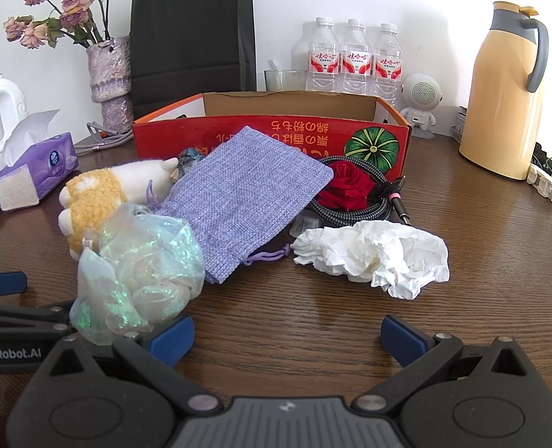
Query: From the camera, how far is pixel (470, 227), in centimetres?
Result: 23.3
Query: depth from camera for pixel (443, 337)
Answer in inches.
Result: 3.2
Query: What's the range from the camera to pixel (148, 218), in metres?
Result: 0.144
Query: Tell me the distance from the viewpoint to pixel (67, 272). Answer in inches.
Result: 7.6
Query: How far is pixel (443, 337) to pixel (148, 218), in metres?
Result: 0.147
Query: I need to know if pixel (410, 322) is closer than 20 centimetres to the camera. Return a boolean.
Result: True
